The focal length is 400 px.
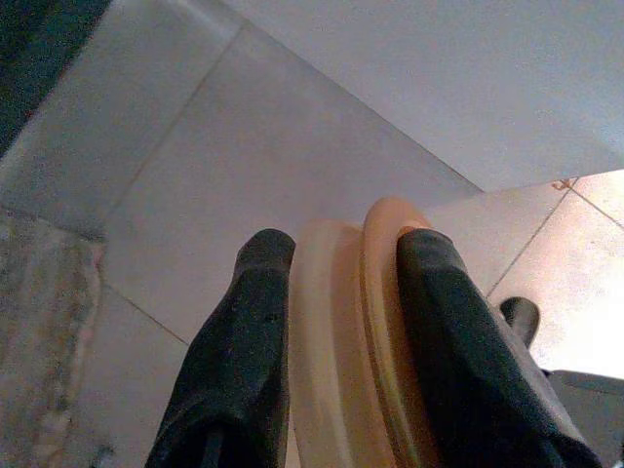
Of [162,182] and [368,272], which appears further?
[162,182]

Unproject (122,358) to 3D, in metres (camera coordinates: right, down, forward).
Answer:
(-0.329, 0.214, 0.677)

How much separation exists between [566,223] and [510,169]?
219mm

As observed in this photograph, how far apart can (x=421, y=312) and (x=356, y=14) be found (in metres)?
0.405

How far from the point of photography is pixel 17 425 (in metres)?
0.679

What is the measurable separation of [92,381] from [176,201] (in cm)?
34.2

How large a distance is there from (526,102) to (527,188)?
13.10 inches

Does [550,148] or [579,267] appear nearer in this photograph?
[550,148]

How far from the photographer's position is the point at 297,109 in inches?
25.65

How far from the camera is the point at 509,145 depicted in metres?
0.436

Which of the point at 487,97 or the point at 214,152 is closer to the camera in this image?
the point at 487,97

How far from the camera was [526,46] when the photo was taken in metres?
0.280

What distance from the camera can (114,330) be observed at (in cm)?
67.5

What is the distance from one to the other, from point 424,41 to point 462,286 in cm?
35.0

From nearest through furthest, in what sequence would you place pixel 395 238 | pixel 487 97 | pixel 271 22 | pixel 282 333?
pixel 282 333 → pixel 395 238 → pixel 487 97 → pixel 271 22

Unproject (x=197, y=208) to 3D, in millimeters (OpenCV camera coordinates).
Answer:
(-198, -42, 670)

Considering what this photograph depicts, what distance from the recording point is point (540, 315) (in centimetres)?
63.3

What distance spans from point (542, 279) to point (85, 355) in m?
0.766

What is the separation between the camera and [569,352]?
2.087ft

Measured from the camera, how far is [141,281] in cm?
67.3

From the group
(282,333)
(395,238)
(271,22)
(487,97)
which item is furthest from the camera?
(271,22)

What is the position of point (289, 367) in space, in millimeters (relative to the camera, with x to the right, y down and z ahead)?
(-4, 23, 68)

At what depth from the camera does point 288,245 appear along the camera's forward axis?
3.61 inches
